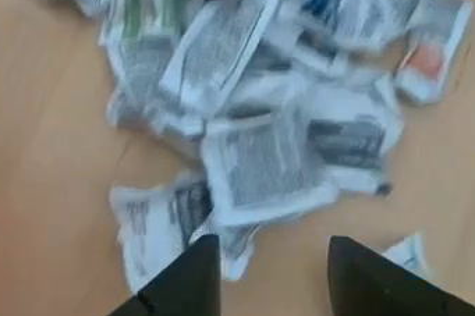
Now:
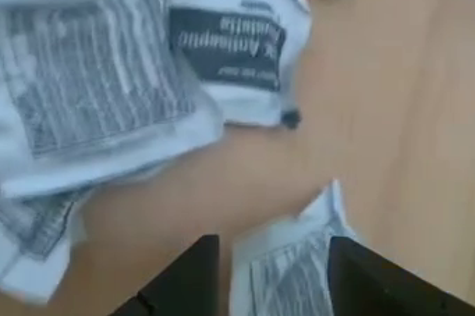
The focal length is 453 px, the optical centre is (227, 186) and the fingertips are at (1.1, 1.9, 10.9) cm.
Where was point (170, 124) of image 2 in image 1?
[306, 190]
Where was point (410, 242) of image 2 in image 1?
out of view
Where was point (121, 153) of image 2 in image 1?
[278, 206]
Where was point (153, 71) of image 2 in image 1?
[299, 160]
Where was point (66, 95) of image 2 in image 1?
[252, 173]
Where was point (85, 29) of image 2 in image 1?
[263, 139]
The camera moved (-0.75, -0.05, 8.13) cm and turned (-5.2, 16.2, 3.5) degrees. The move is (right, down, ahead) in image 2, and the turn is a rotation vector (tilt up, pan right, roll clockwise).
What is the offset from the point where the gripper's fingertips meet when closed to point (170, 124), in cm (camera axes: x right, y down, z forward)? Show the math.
In image 1: (306, 190)
Lens distortion: small
Without the rotation = (306, 190) rotated by (5.2, -16.2, -3.5) degrees = (176, 148)
Disparity in y = 148 − 124 = 24 px
Pixels from centre = 148 − 186 = -38 px
Depth = (focal length × move down − pixels from centre × move ahead) / disparity = (453 × (-0.05) − (-38) × 8.13) / 24 = (-22.65 − (-308.94)) / 24 = 286.29 / 24 = 11.9 cm
Right of the camera = (x − centre x) × depth / focal length = (170 − 227) × 11.9 / 453 = -1.5 cm
Down from the camera = (y − centre y) × depth / focal length = (124 − 186) × 11.9 / 453 = -1.6 cm
From the fingertips = (right, down, depth) − fingertips = (-1.5, -1.6, 11.9) − (1.1, 1.9, 10.9) = (-2.6, -3.5, 1.0) cm
Between the fingers? no
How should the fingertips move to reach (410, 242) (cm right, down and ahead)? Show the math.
In image 1: out of view, so can't triangulate
Depth ≈ 15.9 cm
Right of the camera = (x − centre x) × depth / focal length = (410 − 227) × 15.9 / 453 = 6.4 cm
Down from the camera = (y − centre y) × depth / focal length = (242 − 186) × 15.9 / 453 = 2.0 cm
From the fingertips = (right, down, depth) − fingertips = (6.4, 2.0, 15.9) − (1.1, 1.9, 10.9) = (5.3, 0.1, 5.0) cm
Between the fingers? no
